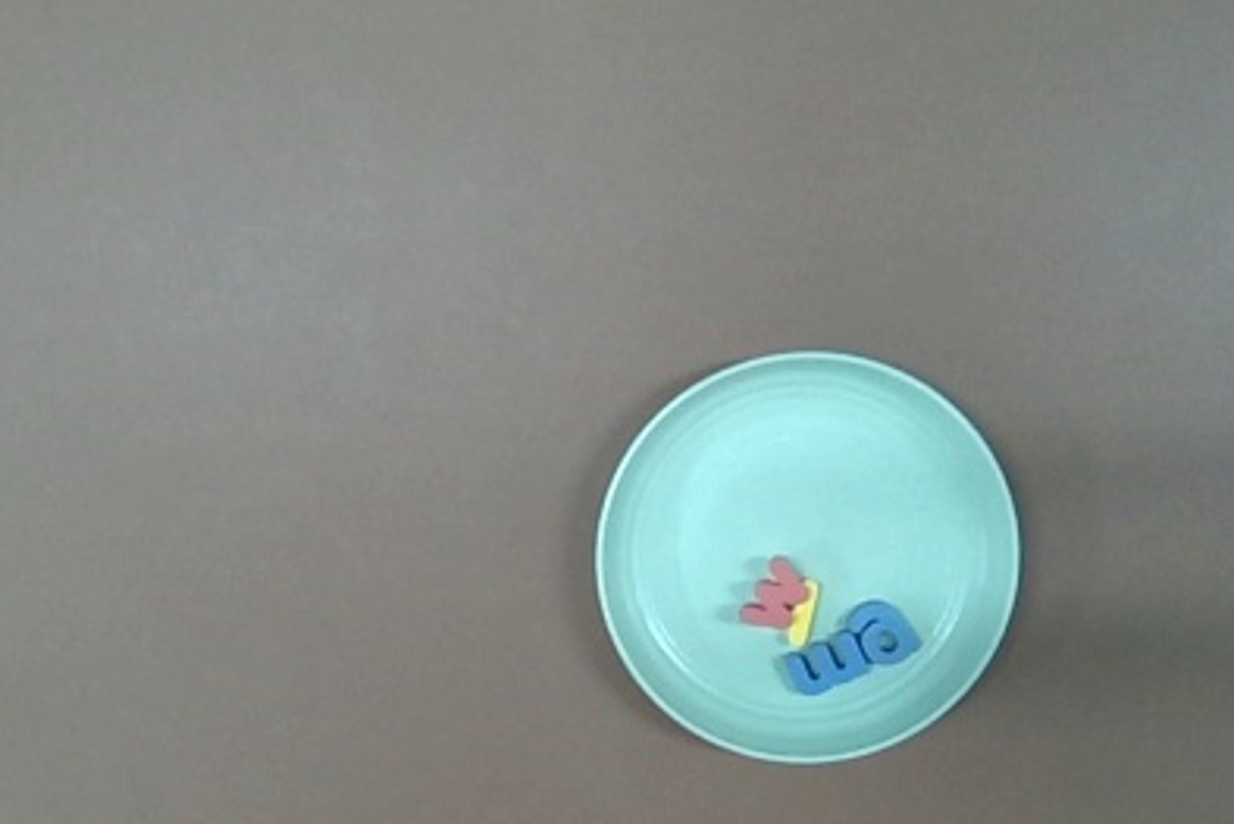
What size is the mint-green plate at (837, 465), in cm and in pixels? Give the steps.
Actual size ~ 19.8 cm
Opposite edges: (661, 704), (953, 411)
Size in the image = sqrt((953 - 661)**2 + (704 - 411)**2) = 414 px
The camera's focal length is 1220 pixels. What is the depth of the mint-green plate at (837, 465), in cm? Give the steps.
Distance from the camera = focal length * actual size / size in the image = 1220 * 19.8 / 414 = 58.3 cm
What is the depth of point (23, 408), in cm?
62.9
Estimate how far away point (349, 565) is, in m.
0.627
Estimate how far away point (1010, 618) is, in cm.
60.2
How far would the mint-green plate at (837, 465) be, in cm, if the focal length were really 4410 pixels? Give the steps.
Distance from the camera = focal length * actual size / size in the image = 4410 * 19.8 / 414 = 210.9 cm
